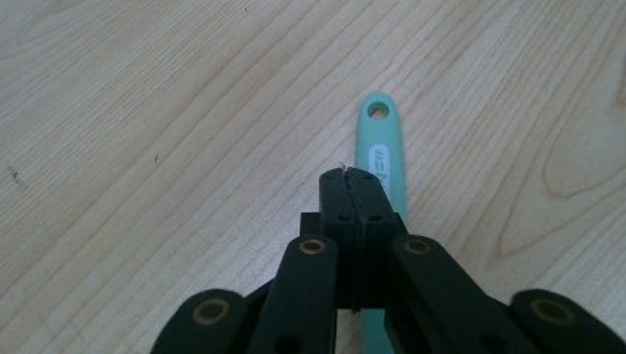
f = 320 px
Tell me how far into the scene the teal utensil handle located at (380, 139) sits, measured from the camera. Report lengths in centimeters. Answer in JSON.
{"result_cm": 10.8}
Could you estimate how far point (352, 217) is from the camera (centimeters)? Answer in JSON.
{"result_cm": 7.9}
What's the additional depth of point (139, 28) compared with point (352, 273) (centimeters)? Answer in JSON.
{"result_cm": 8.0}
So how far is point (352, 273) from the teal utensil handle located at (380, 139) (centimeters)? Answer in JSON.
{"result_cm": 4.9}
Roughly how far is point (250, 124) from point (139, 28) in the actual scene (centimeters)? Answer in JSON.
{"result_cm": 8.3}
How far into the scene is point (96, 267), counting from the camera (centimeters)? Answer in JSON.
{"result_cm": 12.9}
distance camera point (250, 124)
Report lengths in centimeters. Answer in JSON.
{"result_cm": 13.5}
